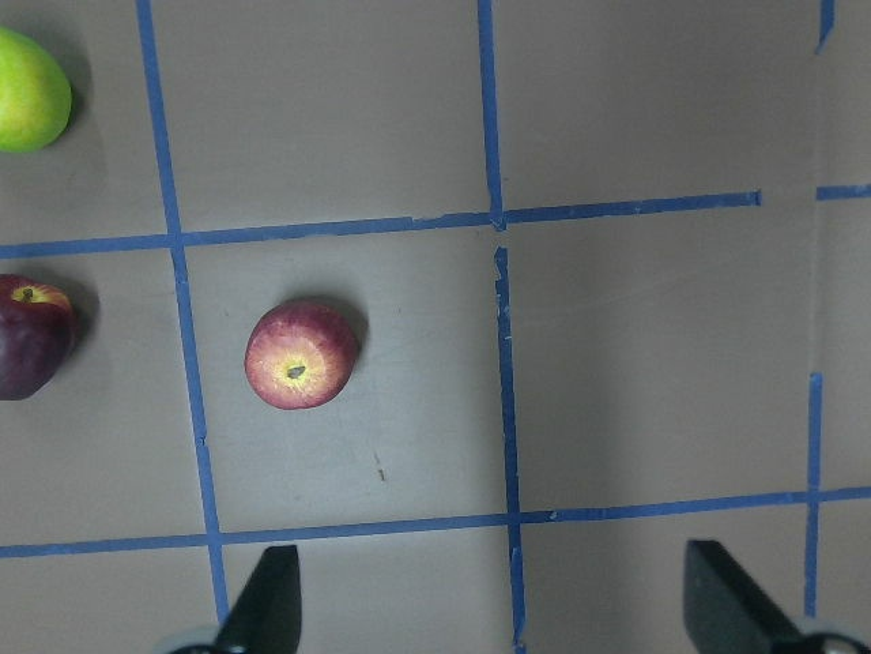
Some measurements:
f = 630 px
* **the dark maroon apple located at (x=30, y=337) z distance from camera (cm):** 42.2
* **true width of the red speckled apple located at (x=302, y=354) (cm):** 7.1
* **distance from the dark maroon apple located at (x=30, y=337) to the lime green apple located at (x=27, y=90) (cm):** 16.0
